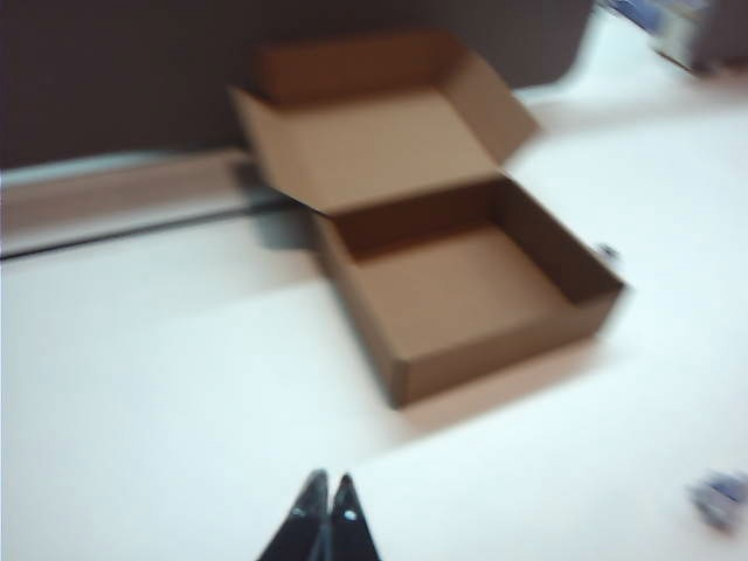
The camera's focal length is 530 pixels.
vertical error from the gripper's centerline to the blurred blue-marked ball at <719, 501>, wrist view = Down 23.0 cm
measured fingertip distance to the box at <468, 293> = 41.8 cm
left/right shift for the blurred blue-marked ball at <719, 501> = Right 23.8 cm
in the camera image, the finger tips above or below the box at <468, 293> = Below
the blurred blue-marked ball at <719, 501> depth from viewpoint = 36.5 cm
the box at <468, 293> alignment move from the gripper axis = Right 8.6 cm and down 17.4 cm
